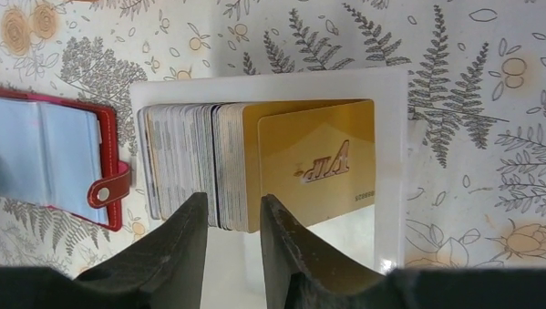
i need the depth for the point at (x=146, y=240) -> About 9.4 centimetres.
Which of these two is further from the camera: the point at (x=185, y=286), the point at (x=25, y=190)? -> I think the point at (x=25, y=190).
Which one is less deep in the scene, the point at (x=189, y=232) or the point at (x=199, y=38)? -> I'd say the point at (x=189, y=232).
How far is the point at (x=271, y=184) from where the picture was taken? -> It's 16.2 centimetres away.
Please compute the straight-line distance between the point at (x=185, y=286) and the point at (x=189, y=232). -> I get 1.6 centimetres.
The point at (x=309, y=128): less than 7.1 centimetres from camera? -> nope
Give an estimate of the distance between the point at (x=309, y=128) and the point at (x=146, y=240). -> Best guess: 9.1 centimetres.
